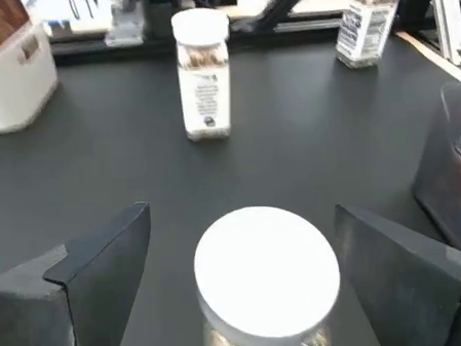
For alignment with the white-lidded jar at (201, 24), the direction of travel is left.
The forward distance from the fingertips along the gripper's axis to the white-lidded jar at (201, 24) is 8 in.
